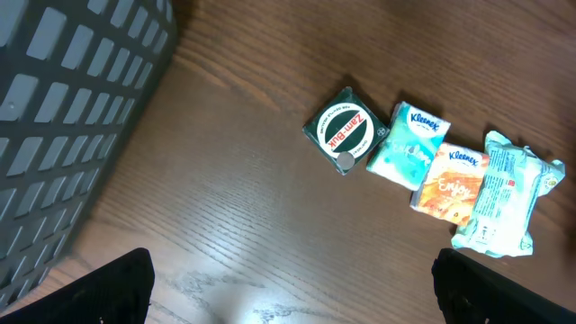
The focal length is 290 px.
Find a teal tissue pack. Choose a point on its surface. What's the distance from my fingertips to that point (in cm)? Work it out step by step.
Where the fingertips would meet: pixel (287, 266), depth: about 9.5 cm
Teal tissue pack: pixel (400, 162), depth: about 28.1 cm
Forward = object depth - fingertip depth = 28.1 - 9.5 = 18.6 cm
Right of the fingertips: about 10.7 cm
Down from the fingertips: about -3.4 cm
Total distance = sqrt(forward^2 + right^2 + down^2) = sqrt(18.6^2 + 10.7^2 + (-3.4)^2) = 21.7 cm
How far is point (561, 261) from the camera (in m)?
0.31
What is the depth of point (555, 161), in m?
0.30
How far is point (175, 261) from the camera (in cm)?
32.2
